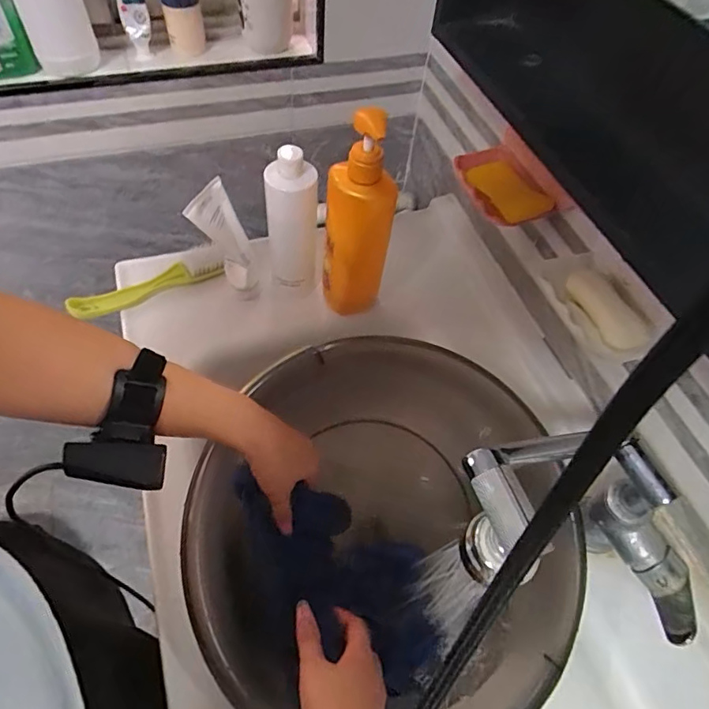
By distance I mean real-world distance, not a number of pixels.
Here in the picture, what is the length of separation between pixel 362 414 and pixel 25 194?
0.59 metres

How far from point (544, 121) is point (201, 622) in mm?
593

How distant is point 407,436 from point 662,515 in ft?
0.92

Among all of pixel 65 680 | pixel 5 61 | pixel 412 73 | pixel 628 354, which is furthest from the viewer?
pixel 412 73

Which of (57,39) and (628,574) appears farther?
(57,39)

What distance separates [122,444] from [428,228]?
1.941ft

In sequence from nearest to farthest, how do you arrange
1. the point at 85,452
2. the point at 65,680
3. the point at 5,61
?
the point at 65,680 < the point at 85,452 < the point at 5,61

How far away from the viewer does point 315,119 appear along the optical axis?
2.658 feet

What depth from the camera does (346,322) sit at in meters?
0.69

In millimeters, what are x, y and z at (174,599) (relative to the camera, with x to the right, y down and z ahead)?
(-164, 223, 459)

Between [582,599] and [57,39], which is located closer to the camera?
[582,599]

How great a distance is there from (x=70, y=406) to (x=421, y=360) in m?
0.32

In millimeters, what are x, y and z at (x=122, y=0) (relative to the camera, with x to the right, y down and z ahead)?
(-295, -450, 641)

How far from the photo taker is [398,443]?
630 mm

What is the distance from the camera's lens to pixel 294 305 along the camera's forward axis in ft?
2.20

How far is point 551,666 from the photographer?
0.45 m

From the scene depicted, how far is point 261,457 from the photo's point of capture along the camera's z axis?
0.41 m

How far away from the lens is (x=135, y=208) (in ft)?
2.69

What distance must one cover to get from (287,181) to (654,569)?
51.3cm

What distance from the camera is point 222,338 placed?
680 millimetres

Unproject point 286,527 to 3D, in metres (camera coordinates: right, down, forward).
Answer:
(-0.067, 0.169, 0.495)

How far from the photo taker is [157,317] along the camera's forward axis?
0.67 m

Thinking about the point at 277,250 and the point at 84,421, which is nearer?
the point at 84,421
